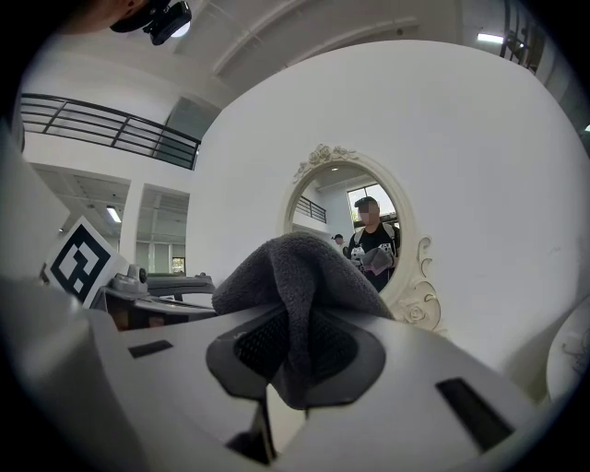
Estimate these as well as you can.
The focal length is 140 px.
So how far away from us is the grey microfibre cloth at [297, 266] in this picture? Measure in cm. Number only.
9.3
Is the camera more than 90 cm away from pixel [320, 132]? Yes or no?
No.
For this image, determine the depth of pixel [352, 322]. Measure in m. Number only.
0.069
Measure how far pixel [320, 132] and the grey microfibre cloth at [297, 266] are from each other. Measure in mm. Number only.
706
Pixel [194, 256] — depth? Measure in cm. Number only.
154.5
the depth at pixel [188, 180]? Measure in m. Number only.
2.017
